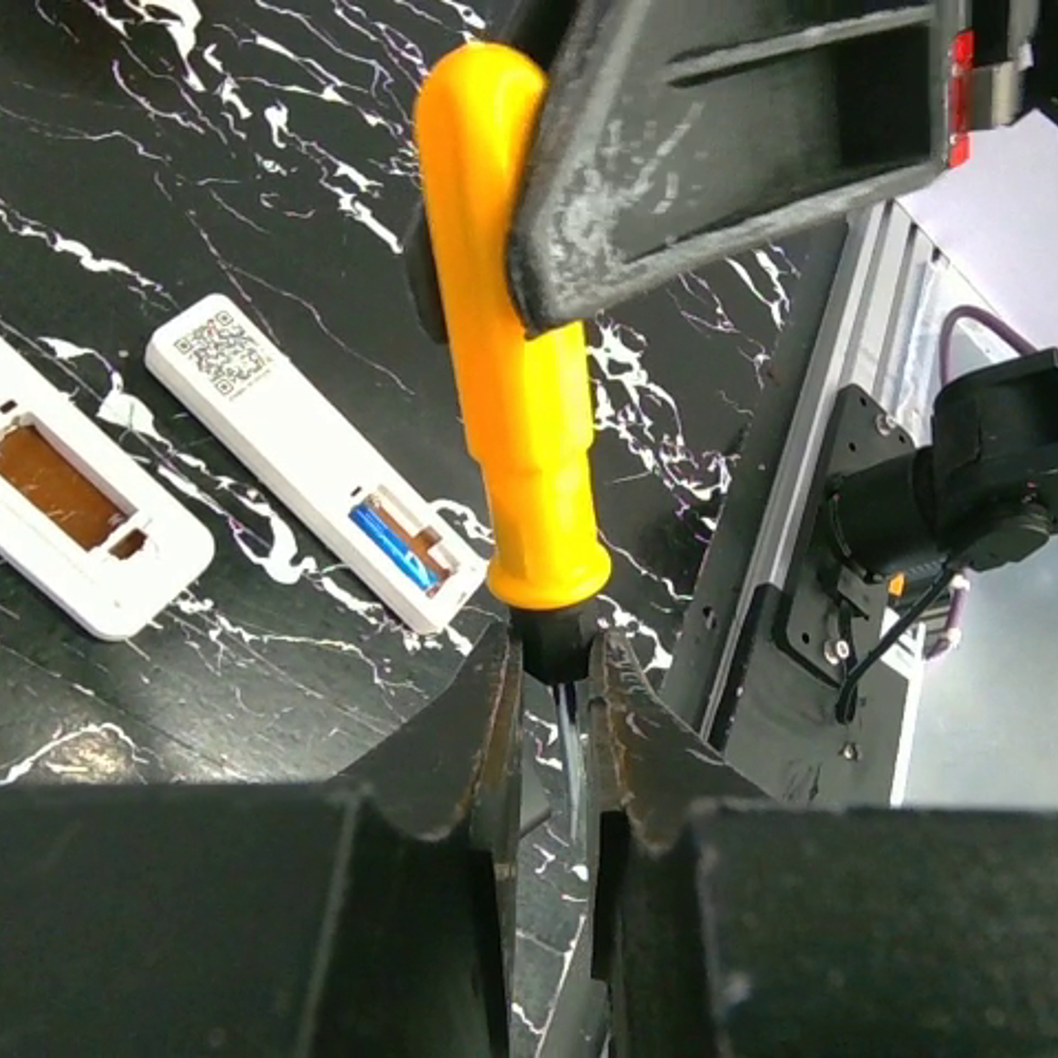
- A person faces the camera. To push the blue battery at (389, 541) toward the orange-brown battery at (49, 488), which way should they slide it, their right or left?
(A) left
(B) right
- B
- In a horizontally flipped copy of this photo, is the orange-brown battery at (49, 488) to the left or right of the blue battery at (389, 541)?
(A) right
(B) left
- A
